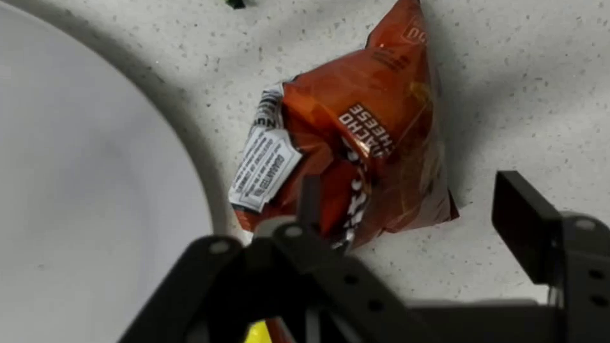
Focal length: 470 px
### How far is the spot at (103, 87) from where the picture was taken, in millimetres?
223

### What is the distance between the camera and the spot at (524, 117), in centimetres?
27.1

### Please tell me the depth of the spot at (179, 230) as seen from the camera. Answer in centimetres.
26.4

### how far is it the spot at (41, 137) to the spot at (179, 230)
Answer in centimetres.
8.4

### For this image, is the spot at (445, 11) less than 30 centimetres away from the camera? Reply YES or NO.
YES

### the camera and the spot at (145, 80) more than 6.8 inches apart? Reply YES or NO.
YES

